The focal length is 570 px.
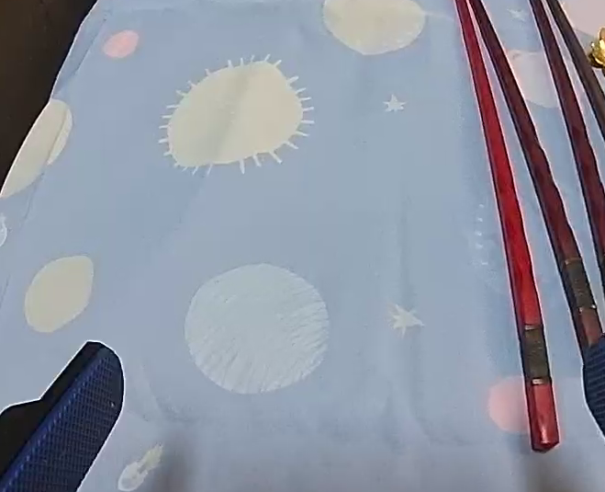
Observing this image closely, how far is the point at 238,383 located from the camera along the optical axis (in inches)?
7.12

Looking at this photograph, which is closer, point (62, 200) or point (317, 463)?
point (317, 463)

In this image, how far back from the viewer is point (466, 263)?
0.622 feet

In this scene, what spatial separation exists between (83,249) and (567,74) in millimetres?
220

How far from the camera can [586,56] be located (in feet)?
0.741

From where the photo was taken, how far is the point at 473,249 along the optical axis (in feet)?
0.629

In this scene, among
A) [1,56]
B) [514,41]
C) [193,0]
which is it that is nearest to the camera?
[514,41]

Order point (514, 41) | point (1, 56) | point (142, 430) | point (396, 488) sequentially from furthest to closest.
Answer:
point (1, 56) → point (514, 41) → point (142, 430) → point (396, 488)

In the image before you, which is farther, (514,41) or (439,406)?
(514,41)

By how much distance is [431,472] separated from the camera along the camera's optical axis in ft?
0.515

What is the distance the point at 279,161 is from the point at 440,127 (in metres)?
0.066

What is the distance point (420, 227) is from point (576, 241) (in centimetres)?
5.7

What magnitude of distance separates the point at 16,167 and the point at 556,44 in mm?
265

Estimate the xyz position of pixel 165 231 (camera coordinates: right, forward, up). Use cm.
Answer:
(-5.3, 21.5, 0.5)

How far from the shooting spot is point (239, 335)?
7.44 inches

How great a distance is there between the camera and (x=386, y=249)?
0.646 ft

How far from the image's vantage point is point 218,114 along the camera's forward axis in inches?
9.49

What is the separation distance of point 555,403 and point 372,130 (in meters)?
0.127

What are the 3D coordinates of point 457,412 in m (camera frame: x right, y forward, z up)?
(0.047, 0.165, -0.052)

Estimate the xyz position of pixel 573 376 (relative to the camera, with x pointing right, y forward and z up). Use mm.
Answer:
(85, 163, -44)

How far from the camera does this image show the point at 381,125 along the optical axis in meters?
0.225

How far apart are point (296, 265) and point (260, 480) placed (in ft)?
0.248

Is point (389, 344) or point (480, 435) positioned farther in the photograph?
point (389, 344)
